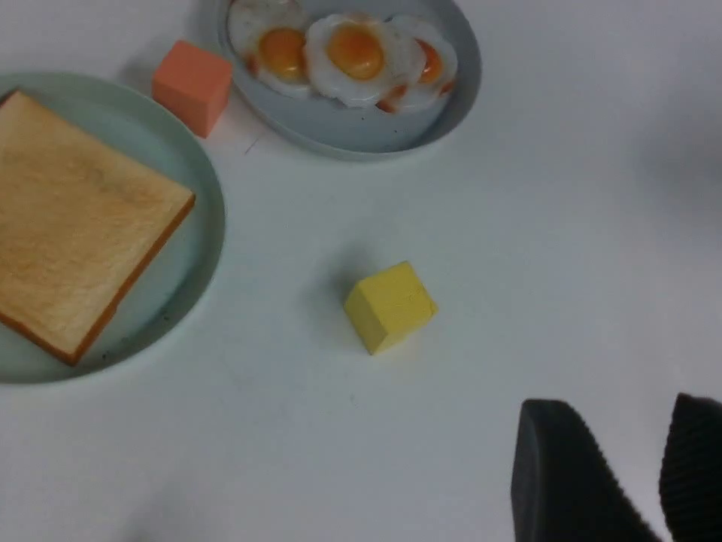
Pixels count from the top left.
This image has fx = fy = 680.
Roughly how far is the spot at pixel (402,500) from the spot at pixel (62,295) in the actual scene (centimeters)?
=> It's about 20.7 cm.
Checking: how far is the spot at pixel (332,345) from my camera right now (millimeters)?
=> Somewhere near 394 mm.
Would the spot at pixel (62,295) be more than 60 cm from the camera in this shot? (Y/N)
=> N
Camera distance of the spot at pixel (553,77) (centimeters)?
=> Roughly 54.0 cm from the viewpoint.
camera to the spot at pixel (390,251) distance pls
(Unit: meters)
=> It's roughly 0.432 m from the lens.
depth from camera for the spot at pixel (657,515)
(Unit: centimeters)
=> 39.3 cm or so.
